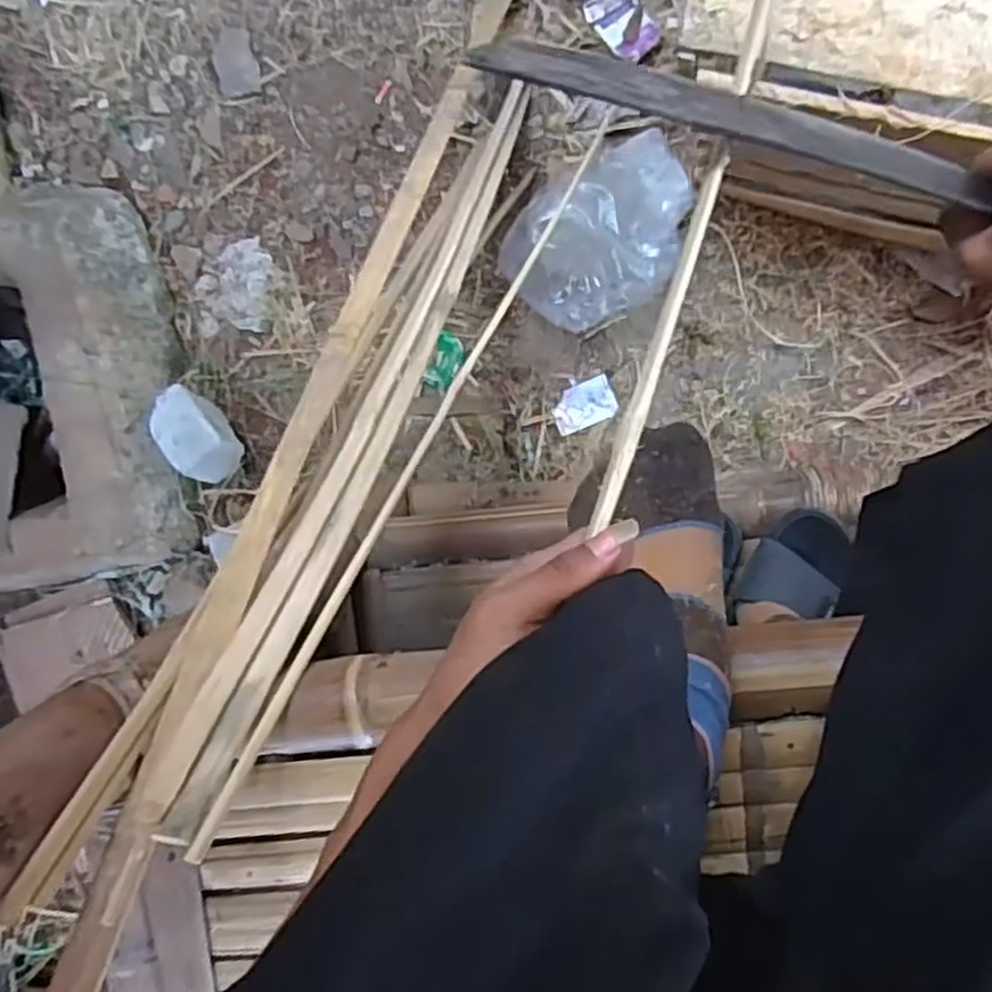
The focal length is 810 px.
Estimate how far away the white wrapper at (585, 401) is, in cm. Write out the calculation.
Edges: (552, 417), (614, 392)
True size ~ 9.4 cm
Size in pixels = sqrt((614 - 552)**2 + (417 - 392)**2) = 67 px
Depth = focal length * true size / size in pixels = 810 * 9.4 / 67 = 113.6 cm
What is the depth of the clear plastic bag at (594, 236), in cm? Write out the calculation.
Edges: (499, 274), (685, 170)
True size ~ 27.4 cm
Size in pixels = sqrt((685 - 499)**2 + (274 - 170)**2) = 213 px
Depth = focal length * true size / size in pixels = 810 * 27.4 / 213 = 104.2 cm
